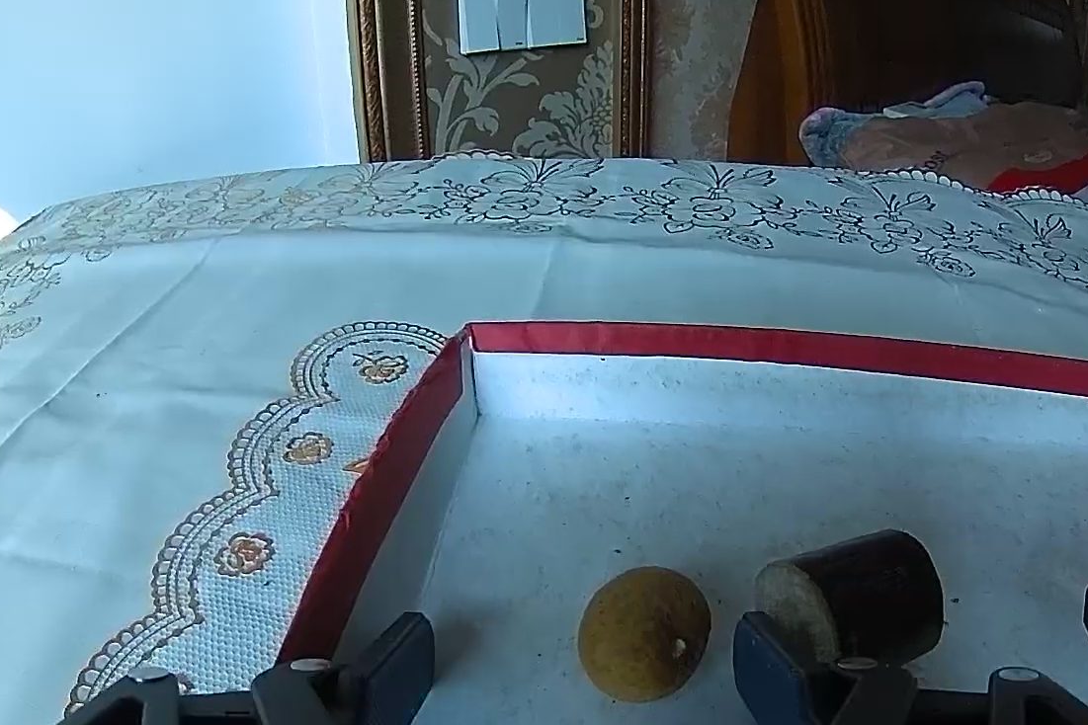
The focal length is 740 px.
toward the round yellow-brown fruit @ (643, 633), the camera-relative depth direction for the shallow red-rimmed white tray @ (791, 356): closer
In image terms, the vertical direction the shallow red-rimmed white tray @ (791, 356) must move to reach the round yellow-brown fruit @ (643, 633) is down.
